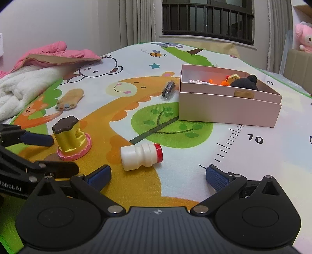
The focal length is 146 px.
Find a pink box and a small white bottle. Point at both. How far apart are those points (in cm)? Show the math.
Pink box: at (230, 109), depth: about 21.8 cm
Small white bottle: at (141, 156), depth: about 14.5 cm
Difference across the image: about 15.0 cm
Depth difference = 21.8 - 14.5 = 7.3 cm
Distance = sqrt(difference across the image^2 + depth difference^2) = sqrt(15.0^2 + 7.3^2) = 16.7 cm
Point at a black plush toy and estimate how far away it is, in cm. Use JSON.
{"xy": [245, 83], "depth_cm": 23.8}
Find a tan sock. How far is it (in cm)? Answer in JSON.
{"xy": [70, 98], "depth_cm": 32.4}
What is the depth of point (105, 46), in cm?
139.3
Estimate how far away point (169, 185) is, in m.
0.14
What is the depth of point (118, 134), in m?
0.21
